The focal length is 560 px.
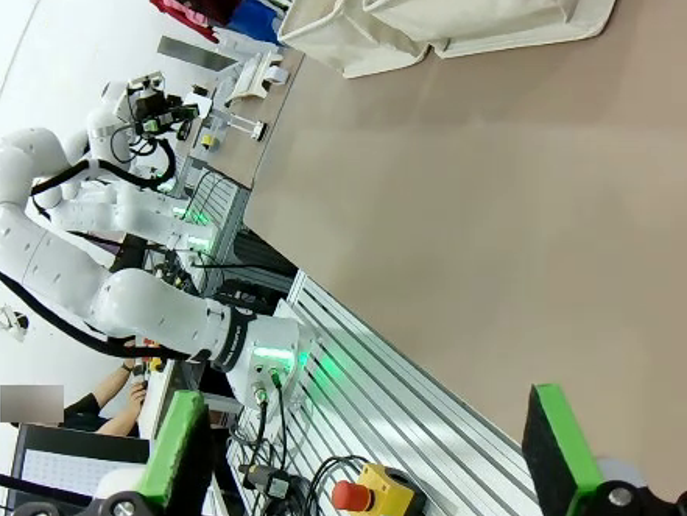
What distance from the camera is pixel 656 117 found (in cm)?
35.7

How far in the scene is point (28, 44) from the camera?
161.91 inches

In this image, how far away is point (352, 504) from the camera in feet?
2.099

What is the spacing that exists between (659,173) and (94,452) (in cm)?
132.2

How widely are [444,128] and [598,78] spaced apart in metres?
0.214

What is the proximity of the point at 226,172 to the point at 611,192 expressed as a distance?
2.029m

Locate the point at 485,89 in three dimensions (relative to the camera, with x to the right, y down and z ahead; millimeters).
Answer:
(147, -177, 562)

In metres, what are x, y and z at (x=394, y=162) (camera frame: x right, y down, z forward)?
(0.062, -0.117, 0.685)

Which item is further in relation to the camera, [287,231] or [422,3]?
[287,231]

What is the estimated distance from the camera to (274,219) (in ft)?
3.382

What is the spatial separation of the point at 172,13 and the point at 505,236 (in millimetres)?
3782

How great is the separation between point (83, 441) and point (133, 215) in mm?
989

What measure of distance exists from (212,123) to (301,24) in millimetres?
1658

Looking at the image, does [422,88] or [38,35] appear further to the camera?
[38,35]

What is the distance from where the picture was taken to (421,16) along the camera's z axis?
1.800ft

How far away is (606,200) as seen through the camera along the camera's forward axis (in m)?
0.381

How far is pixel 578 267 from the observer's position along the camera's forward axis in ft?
1.271

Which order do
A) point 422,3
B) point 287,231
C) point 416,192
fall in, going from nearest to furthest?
1. point 422,3
2. point 416,192
3. point 287,231

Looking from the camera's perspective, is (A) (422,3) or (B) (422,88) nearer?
(A) (422,3)

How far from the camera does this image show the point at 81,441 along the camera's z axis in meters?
1.242

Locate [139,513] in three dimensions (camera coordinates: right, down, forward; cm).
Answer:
(-3.8, 4.7, 9.3)

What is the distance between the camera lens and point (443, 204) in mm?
566

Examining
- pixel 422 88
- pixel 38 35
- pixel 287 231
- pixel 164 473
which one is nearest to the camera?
pixel 164 473
